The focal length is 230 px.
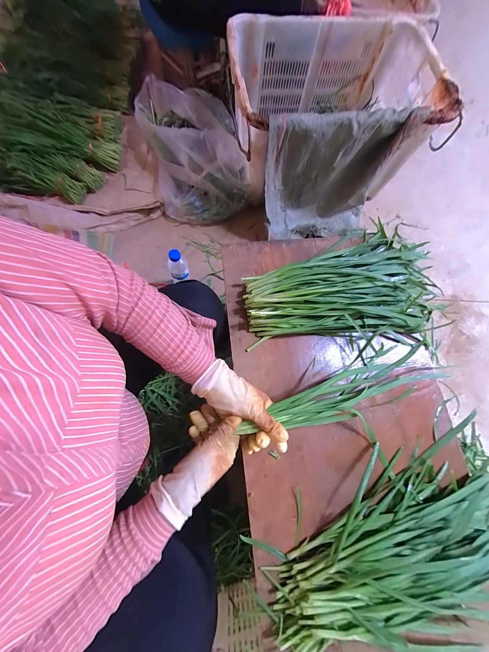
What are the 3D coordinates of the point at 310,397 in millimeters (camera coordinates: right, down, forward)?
(114, 123, 402)

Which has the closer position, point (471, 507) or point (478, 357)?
point (471, 507)

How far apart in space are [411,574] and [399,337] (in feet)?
1.30

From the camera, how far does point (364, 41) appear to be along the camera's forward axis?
32.47 inches

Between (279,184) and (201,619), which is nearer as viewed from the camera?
(201,619)

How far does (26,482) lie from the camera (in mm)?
165

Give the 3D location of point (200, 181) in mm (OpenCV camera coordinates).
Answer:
(-172, -565, 915)

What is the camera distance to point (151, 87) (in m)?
0.93

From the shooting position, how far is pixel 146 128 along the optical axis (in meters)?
0.94

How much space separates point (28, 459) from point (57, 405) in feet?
0.13

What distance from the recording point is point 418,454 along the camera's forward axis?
0.45 metres

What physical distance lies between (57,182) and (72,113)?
1.042ft

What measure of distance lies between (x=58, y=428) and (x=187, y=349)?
0.17m

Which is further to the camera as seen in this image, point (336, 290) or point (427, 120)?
point (427, 120)

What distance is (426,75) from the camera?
2.637ft

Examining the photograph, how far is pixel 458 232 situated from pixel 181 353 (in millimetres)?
1372

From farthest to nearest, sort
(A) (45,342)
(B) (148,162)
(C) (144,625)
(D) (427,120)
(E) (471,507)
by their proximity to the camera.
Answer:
(B) (148,162) > (D) (427,120) > (E) (471,507) > (C) (144,625) > (A) (45,342)

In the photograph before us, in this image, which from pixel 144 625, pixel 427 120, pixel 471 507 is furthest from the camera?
pixel 427 120

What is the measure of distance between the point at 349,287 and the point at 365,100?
1100 millimetres

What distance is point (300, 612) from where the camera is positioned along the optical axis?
351 millimetres

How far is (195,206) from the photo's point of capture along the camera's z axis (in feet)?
2.95

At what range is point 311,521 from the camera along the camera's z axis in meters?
0.41

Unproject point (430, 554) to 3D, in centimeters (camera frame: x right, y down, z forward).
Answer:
(28.8, 35.4, 36.3)
